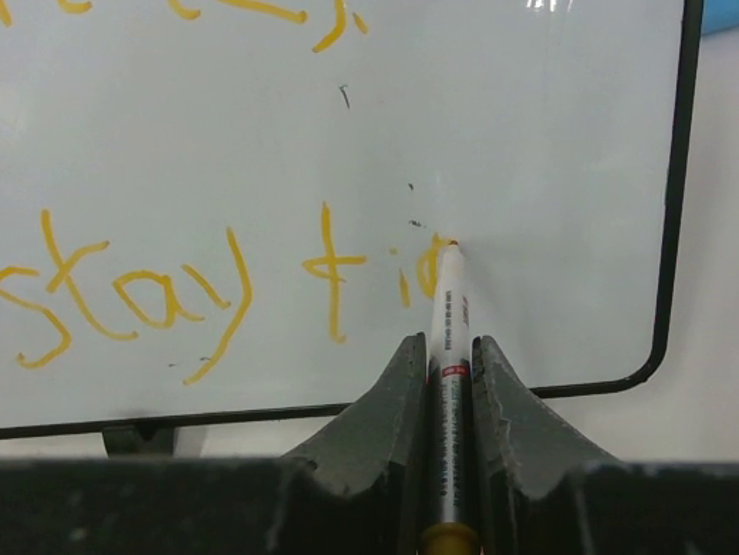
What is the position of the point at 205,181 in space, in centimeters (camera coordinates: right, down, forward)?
(-5.5, -3.3, 22.1)

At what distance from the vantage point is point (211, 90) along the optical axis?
0.20 m

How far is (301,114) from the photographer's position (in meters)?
0.20

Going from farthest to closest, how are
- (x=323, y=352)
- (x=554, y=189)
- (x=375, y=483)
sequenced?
(x=323, y=352)
(x=554, y=189)
(x=375, y=483)

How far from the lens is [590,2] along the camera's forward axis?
176 mm

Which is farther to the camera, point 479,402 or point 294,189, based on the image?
point 294,189

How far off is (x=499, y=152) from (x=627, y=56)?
5.0cm

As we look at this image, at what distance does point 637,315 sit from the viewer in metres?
0.22

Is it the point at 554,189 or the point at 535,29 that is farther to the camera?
the point at 554,189

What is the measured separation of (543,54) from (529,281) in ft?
0.27

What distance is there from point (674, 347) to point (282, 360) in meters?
0.18

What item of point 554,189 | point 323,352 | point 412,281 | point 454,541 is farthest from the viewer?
point 323,352

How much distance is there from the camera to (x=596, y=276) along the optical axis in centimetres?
21.9

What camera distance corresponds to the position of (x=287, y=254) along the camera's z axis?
231 millimetres

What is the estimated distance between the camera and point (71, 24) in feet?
0.66

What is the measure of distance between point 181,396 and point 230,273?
2.60 inches

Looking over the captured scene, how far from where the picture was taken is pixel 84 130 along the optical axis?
21.7 cm

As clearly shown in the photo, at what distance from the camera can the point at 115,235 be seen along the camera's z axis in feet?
0.78

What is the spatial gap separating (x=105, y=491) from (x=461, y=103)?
18.0 centimetres

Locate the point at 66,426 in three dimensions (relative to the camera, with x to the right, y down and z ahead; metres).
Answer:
(-0.128, 0.064, 0.284)

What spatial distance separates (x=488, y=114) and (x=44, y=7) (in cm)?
13.8

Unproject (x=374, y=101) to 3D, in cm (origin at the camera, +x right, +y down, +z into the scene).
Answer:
(0.2, -5.7, 20.0)
